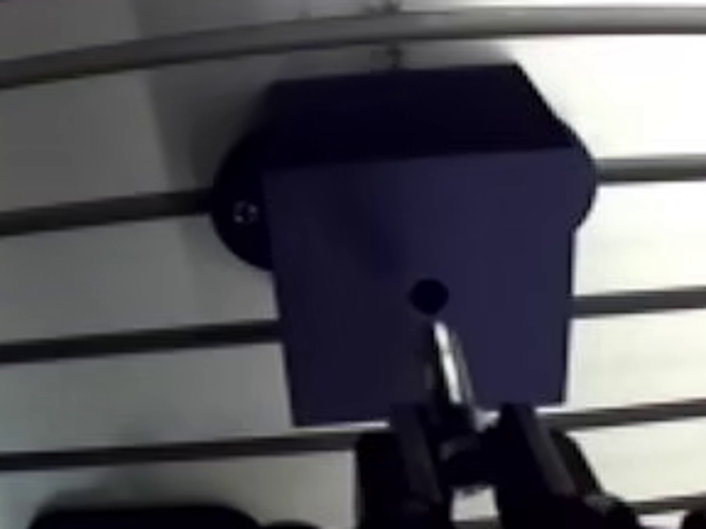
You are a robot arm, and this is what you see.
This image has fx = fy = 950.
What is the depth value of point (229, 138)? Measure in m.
0.283

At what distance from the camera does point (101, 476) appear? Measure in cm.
34.6

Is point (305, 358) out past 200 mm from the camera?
yes

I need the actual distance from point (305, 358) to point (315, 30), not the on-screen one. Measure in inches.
3.9

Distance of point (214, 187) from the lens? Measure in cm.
28.7

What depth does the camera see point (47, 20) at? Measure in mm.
261

